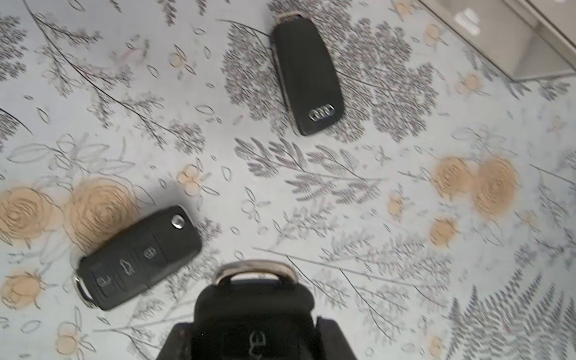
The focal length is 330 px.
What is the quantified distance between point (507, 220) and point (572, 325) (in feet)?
0.383

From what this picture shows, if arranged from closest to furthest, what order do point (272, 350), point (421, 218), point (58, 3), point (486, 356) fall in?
point (272, 350), point (58, 3), point (421, 218), point (486, 356)

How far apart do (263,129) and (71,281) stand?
0.457 ft

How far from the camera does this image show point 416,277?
0.264m

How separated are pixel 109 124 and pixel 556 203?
34.8cm

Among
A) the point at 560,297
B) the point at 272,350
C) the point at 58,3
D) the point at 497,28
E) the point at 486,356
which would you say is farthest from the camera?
the point at 560,297

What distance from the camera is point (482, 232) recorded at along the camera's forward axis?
28.0 cm

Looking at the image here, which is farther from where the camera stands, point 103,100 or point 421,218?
point 421,218

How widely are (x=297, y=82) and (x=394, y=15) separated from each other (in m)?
0.095

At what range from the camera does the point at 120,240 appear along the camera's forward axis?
174mm

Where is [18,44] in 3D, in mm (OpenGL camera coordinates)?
(-144, 68, -157)

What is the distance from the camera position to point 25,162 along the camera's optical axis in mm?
166

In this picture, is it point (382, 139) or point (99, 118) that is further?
point (382, 139)

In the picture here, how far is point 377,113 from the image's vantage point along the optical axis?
0.237m

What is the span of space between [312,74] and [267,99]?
0.032 meters

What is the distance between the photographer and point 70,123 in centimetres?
17.1

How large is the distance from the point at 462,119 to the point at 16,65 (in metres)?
0.293

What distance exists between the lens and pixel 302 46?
19.3cm

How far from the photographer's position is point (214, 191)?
0.204 m

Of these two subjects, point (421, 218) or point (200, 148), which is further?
point (421, 218)

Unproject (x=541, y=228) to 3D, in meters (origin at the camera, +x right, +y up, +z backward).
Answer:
(0.204, -0.035, -0.301)

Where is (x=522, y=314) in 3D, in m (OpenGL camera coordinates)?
(0.188, -0.100, -0.304)

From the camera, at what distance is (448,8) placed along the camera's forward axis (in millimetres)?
224
